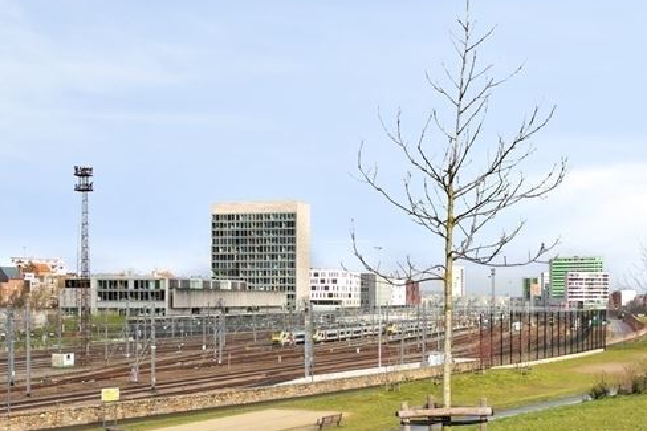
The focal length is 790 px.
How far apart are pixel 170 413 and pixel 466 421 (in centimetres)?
2933

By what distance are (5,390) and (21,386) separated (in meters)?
1.60

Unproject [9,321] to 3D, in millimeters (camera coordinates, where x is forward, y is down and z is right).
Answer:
(47400, 6362, -18236)

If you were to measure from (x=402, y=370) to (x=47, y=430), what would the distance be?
89.1ft

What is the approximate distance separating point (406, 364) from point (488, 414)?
57.5m

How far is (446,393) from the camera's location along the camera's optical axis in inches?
599

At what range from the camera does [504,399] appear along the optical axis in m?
39.7

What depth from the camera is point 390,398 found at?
43316mm

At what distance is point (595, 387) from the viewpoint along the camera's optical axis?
109 feet

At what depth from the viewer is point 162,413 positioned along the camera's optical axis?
1653 inches

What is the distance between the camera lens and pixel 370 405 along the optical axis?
41.5 meters

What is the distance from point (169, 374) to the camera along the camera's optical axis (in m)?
68.1

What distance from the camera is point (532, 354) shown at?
74199 mm

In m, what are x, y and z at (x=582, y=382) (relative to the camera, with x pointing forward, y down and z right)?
(47.68, 10.43, 16.17)

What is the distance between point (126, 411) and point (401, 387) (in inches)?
638

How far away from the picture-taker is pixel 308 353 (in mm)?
56436

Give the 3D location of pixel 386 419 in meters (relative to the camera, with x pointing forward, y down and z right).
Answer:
(33.79, 8.95, 2.76)
